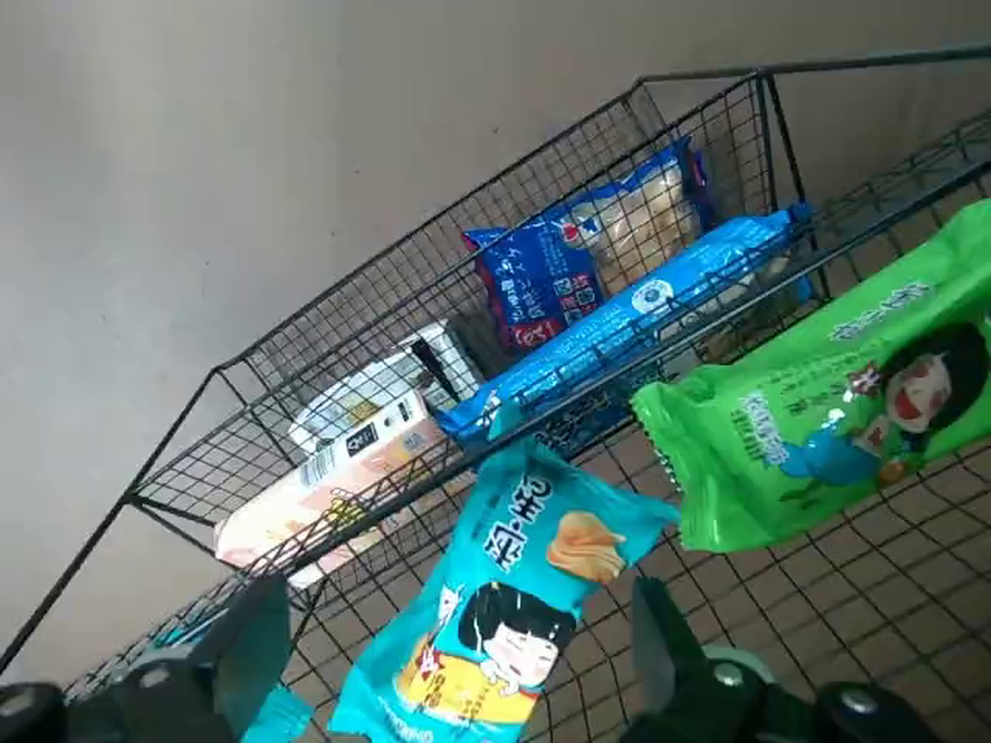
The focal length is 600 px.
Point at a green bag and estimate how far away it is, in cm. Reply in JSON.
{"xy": [835, 404], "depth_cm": 14.0}
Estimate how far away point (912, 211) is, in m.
0.130
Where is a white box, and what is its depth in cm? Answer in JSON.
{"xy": [363, 427], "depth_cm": 35.3}
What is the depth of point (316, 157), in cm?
50.2
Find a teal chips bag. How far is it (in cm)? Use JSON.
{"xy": [496, 596], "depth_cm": 15.3}
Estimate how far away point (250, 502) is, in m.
0.358
